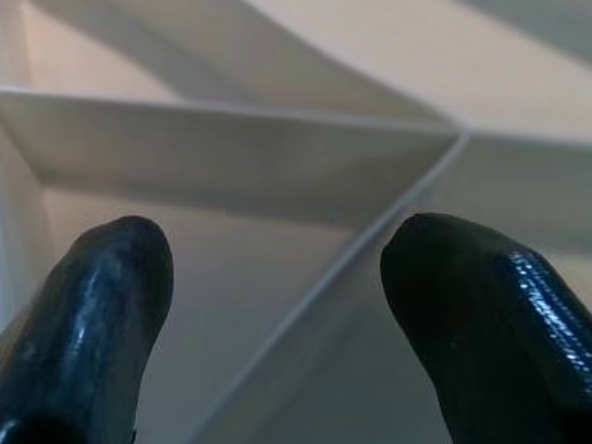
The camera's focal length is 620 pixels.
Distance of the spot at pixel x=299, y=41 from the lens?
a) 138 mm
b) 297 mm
a)
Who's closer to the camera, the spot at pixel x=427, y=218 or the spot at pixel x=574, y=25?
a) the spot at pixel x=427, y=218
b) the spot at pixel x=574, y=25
a)
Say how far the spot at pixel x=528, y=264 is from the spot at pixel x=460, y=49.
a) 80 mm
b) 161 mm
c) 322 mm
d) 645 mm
a)
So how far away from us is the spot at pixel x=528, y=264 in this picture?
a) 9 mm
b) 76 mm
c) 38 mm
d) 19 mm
b)
